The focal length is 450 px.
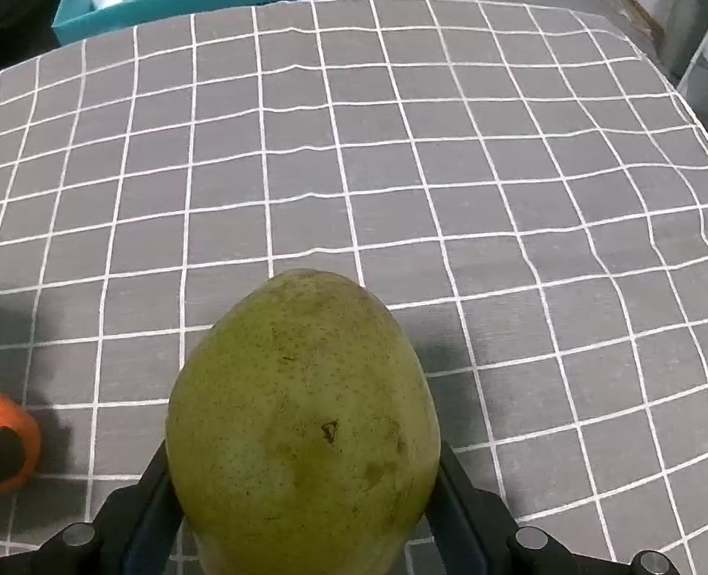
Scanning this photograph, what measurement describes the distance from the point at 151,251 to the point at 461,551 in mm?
187

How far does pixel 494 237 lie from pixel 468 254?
18mm

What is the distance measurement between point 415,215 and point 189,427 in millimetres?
161

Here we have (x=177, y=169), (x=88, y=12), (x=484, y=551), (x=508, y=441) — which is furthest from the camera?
(x=88, y=12)

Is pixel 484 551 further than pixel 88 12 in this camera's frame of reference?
No

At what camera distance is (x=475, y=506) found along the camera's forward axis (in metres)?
0.082

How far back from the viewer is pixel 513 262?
204mm

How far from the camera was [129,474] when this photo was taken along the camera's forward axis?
149mm

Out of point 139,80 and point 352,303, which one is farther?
point 139,80

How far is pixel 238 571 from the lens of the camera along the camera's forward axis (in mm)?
74

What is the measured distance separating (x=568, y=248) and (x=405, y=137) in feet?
0.341

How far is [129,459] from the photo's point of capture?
15.3cm

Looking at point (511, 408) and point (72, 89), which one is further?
point (72, 89)

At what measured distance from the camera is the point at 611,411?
0.168 meters

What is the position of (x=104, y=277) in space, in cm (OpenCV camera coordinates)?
(-11.9, -0.7, 19.5)

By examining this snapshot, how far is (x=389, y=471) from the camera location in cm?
7.7

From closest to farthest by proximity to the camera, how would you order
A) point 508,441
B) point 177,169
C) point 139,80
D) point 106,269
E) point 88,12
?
point 508,441 → point 106,269 → point 177,169 → point 139,80 → point 88,12

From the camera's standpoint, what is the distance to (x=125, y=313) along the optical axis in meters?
0.187

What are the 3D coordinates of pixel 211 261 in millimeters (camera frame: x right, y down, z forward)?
(-65, -13, 202)

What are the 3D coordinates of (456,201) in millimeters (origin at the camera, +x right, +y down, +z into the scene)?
(51, -44, 221)

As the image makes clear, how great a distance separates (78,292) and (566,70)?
0.327 metres

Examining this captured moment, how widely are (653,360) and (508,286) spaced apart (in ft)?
0.264

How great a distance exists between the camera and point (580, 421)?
0.547ft
